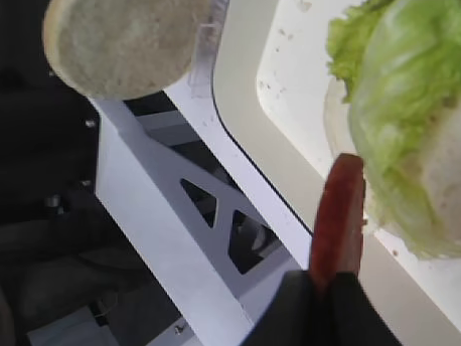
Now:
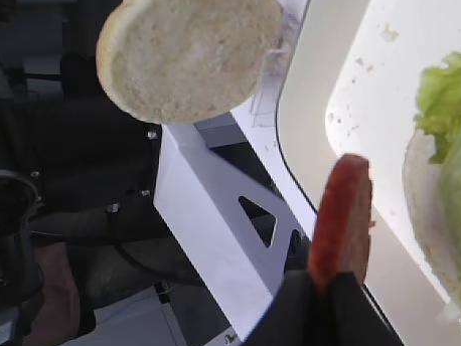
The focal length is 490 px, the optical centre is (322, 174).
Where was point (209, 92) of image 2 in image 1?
[148, 68]
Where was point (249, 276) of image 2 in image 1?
[194, 256]
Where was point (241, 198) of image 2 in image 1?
[182, 181]
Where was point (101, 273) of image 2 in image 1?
[35, 290]
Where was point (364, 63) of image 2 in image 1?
[286, 33]
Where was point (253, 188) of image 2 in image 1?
[193, 171]
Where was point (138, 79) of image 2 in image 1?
[82, 55]
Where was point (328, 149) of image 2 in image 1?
[260, 113]
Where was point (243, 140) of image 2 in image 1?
[183, 122]
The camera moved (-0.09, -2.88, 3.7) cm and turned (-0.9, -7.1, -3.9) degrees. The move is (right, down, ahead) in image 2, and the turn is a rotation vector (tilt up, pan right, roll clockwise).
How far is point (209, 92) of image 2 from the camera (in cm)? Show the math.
Match in image 1: (148, 68)
Lens distortion: small
Corrected for the turn = (148, 68) rotated by (0.9, 7.1, 3.9) degrees = (221, 54)
Disparity in y = 54 - 92 = -38 px
Pixels from centre = 54 - 174 = -120 px
Depth = (focal length * move down - pixels from centre * move ahead) / disparity = (490 * (-2.88) - (-120) * 3.7) / (-38) = (-1411.2 - (-444)) / (-38) = -967.2 / (-38) = 25.5 cm
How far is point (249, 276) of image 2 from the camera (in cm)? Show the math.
Match in image 1: (194, 256)
Lens distortion: small
Corrected for the turn = (194, 256) rotated by (0.9, 7.1, 3.9) degrees = (252, 240)
Disparity in y = 240 - 276 = -36 px
Pixels from centre = 240 - 174 = 66 px
Depth = (focal length * move down - pixels from centre * move ahead) / disparity = (490 * (-2.88) - 66 * 3.7) / (-36) = (-1411.2 - 244.2) / (-36) = -1655.4 / (-36) = 46.0 cm
